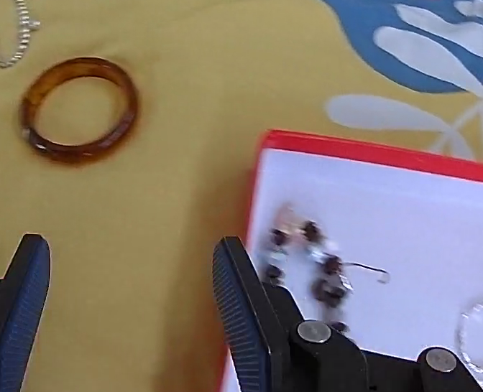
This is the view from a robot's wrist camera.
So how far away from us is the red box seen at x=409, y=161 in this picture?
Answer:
Approx. 9.0 in
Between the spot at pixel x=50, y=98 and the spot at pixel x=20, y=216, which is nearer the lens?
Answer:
The spot at pixel x=20, y=216
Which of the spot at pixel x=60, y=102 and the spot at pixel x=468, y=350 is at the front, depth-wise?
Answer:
The spot at pixel x=468, y=350
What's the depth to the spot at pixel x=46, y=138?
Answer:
Approx. 9.5 in
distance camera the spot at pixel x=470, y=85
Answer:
Approx. 11.6 in
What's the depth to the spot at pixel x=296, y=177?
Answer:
Approx. 9.7 in
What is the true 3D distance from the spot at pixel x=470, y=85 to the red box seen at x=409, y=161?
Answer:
Approx. 4.8 in
